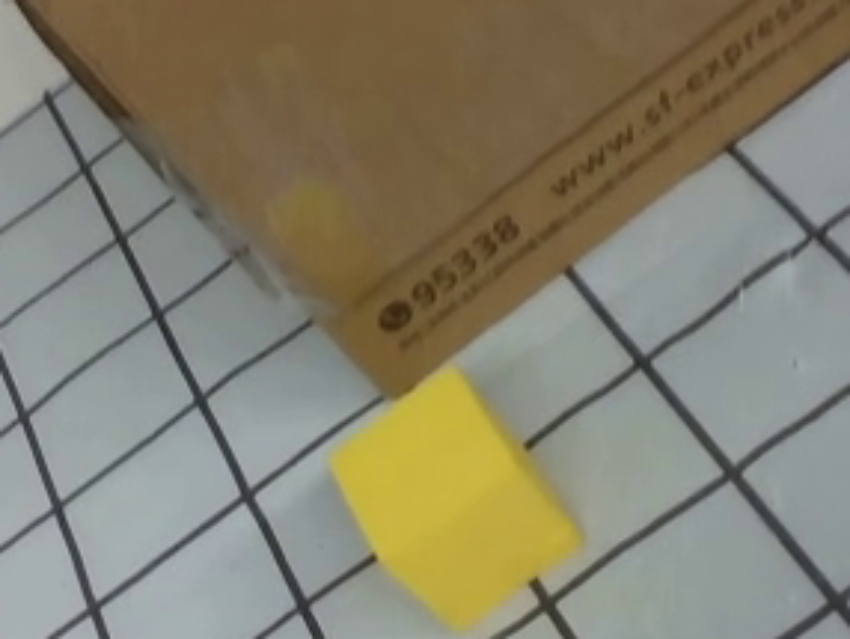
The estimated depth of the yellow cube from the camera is 0.373 metres.
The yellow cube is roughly 0.038 metres across.
